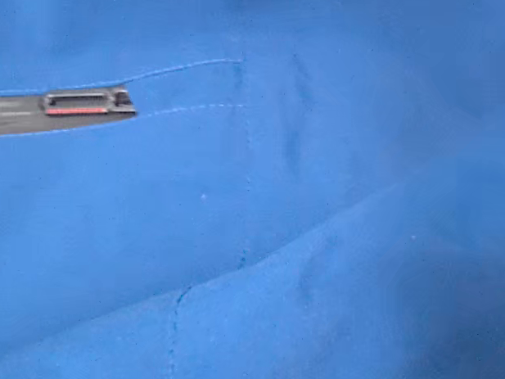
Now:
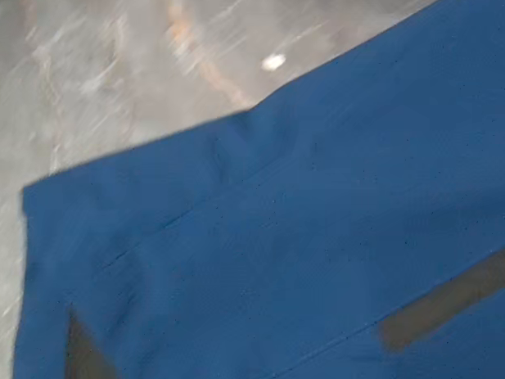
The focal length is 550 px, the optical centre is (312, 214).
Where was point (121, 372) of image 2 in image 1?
out of view
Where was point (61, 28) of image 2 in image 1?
out of view
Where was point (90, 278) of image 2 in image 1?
out of view
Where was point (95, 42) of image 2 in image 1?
out of view
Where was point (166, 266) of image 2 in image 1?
out of view
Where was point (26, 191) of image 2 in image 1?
out of view
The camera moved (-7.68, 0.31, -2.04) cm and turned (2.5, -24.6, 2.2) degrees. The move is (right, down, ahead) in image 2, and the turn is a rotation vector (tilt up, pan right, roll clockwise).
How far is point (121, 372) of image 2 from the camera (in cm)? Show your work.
Match in image 1: out of view, so can't triangulate
Estimated depth: about 22.2 cm
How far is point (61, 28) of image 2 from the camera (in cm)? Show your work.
Match in image 1: out of view, so can't triangulate
Estimated depth: about 28.6 cm
